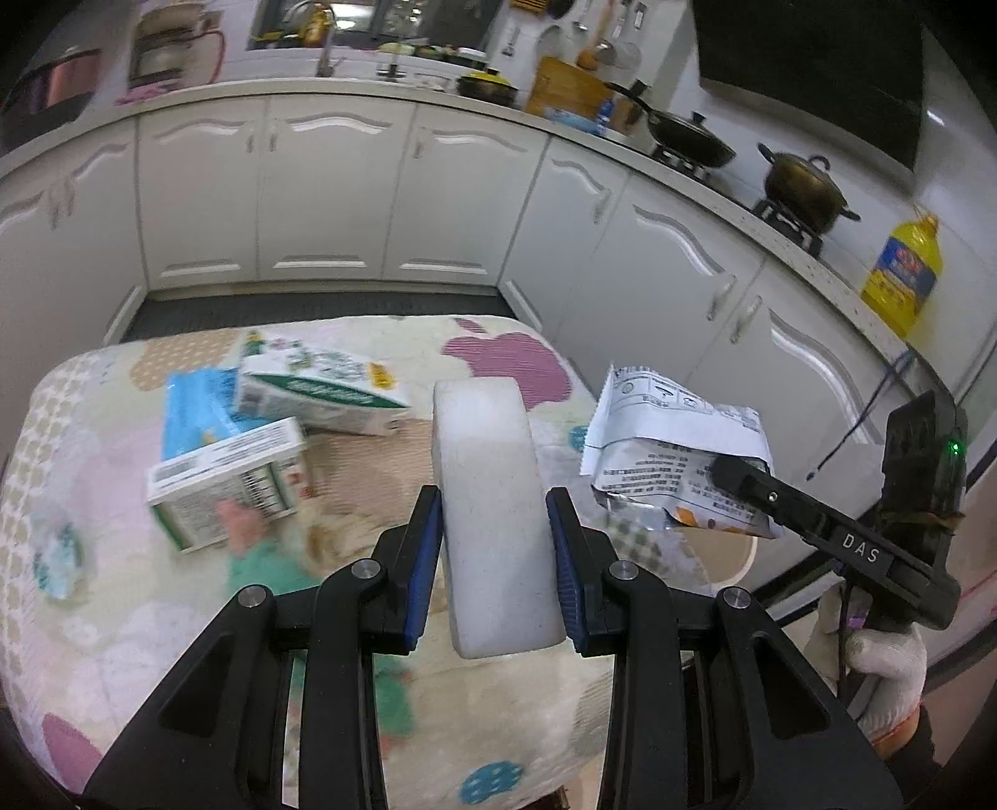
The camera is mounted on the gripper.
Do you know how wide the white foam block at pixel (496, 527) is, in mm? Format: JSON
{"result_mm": 30}

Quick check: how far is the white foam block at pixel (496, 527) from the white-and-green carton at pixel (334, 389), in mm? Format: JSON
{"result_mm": 166}

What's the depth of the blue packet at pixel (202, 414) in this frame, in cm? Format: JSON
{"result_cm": 19.1}

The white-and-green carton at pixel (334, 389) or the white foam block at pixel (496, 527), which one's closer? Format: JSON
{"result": "white foam block"}

